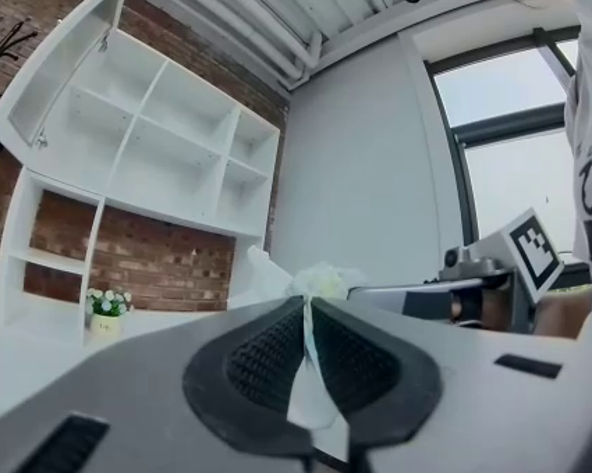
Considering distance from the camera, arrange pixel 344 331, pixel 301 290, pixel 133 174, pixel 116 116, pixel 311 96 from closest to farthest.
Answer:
pixel 344 331 < pixel 301 290 < pixel 116 116 < pixel 133 174 < pixel 311 96

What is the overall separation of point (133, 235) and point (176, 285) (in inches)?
13.02

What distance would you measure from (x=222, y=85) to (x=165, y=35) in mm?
515

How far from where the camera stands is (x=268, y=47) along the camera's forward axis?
1070mm

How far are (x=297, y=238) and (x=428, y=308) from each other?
119.9cm

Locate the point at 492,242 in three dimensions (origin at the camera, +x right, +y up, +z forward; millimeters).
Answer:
(170, -13, 144)

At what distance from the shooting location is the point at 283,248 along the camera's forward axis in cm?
139.7

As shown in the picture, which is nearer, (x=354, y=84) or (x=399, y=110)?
(x=399, y=110)

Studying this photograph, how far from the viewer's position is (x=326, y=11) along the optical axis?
3.389 ft

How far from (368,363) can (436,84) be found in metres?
1.750

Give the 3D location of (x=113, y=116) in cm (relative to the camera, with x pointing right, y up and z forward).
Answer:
(-72.5, 43.1, 58.4)

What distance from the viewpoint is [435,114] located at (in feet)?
2.702

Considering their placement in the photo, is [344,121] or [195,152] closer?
[195,152]

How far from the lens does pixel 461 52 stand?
90.4cm

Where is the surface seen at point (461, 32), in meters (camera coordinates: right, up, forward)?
(1.142, 1.322, 0.759)

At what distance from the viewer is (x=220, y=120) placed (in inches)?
40.31

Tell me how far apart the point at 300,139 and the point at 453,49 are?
54.38 inches

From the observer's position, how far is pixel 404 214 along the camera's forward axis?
2.976 feet

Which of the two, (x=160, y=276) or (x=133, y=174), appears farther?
(x=160, y=276)

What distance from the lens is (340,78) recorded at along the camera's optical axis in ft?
4.264

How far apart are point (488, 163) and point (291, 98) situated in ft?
5.413

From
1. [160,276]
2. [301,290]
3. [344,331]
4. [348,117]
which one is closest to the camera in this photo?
[344,331]

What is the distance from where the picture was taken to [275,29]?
0.926 m
